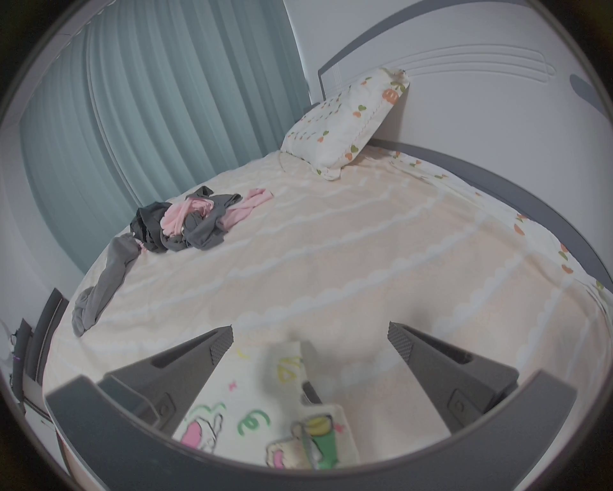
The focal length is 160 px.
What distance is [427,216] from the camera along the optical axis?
0.214 metres

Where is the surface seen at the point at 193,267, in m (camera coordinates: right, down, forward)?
(-0.200, 0.038, 0.258)

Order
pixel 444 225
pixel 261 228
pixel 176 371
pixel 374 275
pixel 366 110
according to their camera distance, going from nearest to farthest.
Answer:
pixel 176 371 → pixel 374 275 → pixel 444 225 → pixel 261 228 → pixel 366 110

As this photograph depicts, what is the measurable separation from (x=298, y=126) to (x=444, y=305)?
0.911m

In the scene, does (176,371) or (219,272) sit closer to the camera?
(176,371)

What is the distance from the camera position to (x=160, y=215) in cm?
35.3

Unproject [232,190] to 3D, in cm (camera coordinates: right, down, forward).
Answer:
(-26.5, -20.0, 54.6)

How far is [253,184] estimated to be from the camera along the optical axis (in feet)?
1.686

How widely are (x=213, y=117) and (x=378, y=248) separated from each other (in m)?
1.419

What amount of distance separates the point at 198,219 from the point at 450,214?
1.518 feet

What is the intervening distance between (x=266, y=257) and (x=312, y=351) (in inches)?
5.52

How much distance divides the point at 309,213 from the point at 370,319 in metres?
0.207

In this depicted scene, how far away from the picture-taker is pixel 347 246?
0.691ft

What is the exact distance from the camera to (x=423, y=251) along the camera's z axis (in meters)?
0.174

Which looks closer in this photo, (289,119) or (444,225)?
(444,225)

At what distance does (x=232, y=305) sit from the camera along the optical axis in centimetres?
17.7

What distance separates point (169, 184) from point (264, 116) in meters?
0.950

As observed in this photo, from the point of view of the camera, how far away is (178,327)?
0.167 meters

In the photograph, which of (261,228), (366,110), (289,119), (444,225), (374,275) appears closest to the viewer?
(374,275)

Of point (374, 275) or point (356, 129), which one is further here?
point (356, 129)

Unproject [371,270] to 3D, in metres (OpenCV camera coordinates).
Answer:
(0.072, 0.027, 0.174)

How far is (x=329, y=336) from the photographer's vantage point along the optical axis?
0.430 feet

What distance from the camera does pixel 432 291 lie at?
136 millimetres
